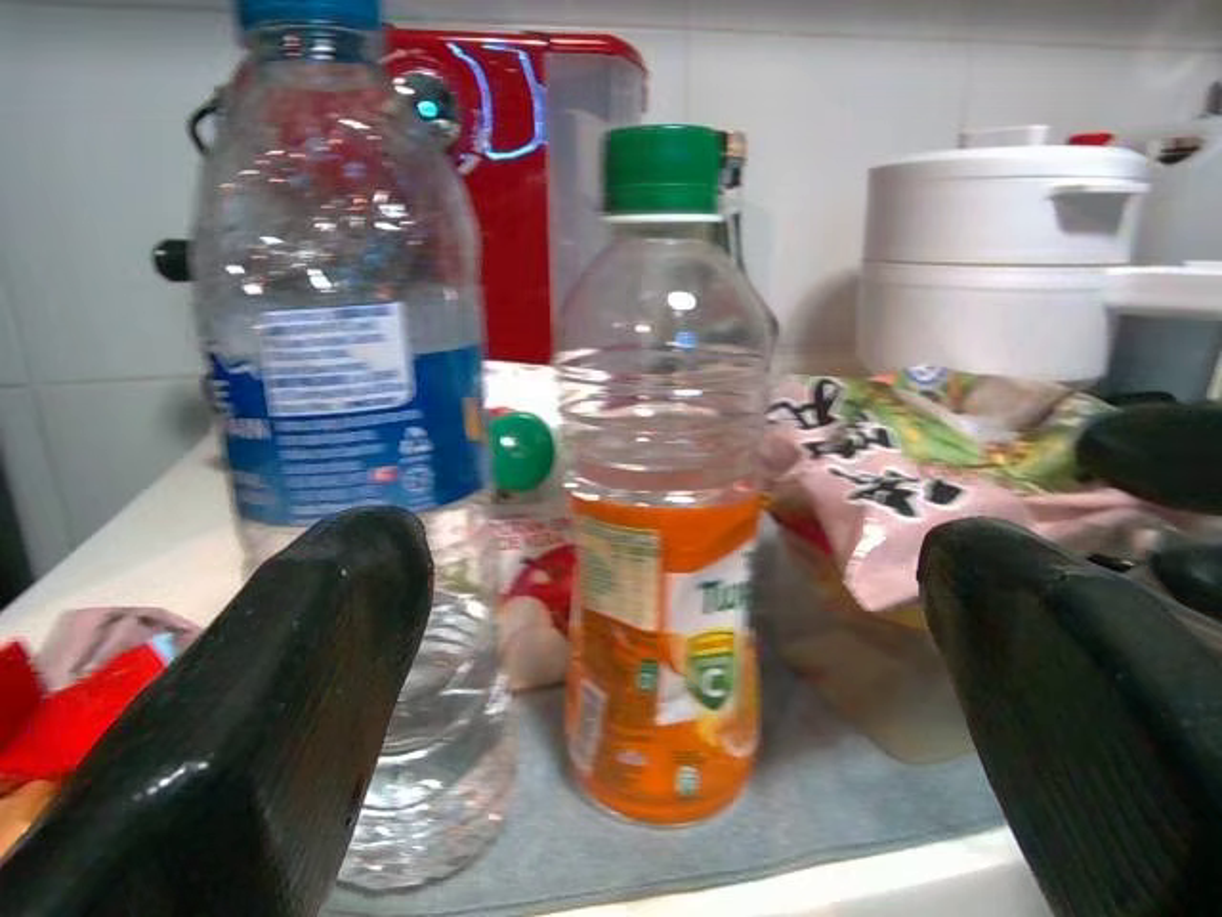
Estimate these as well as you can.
(1) between the orange juice bottle and the grey mat which is further from camera
(A) the grey mat (B) the orange juice bottle
Solution: A
(2) How long would the orange juice bottle be if I held it up to a ruler?
(A) 1.7 in (B) 2.7 in (C) 7.1 in (D) 4.4 in
Solution: C
(3) Check whether the width of the orange juice bottle is under 5 in.
(A) No (B) Yes
Solution: B
